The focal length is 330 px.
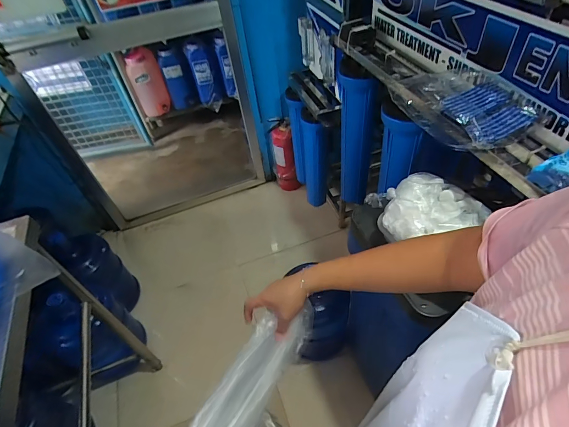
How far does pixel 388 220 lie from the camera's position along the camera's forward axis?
64.7 cm

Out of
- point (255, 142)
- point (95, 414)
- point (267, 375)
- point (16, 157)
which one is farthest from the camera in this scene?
point (255, 142)

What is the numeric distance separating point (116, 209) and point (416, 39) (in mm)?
1660

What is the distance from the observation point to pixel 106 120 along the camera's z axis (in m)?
2.26

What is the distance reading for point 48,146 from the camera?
58.14 inches

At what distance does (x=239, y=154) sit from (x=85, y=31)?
3.791 ft

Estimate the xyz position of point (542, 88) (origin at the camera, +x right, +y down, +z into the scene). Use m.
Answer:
(0.434, -0.210, 0.540)

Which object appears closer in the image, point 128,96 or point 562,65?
point 562,65

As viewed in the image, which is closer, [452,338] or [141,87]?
[452,338]

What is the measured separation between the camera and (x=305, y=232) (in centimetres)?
178.4

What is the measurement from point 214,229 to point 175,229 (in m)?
0.22

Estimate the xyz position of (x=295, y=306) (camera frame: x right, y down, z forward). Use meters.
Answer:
(0.018, 0.147, 0.520)

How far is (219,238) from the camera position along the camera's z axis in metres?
2.04

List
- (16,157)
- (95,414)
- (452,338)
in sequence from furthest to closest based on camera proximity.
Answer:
(16,157)
(95,414)
(452,338)

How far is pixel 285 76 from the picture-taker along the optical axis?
155.1 centimetres

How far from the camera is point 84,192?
1692 millimetres

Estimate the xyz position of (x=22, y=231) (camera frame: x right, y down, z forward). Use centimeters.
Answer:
(-55.9, 3.9, 73.6)

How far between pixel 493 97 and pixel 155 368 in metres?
1.41

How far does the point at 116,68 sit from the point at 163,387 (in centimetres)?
178.0

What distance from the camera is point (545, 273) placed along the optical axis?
9.12 inches

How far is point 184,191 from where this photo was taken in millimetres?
2083

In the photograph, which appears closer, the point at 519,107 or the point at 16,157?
the point at 519,107

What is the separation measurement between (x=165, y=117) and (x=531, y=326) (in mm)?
2605
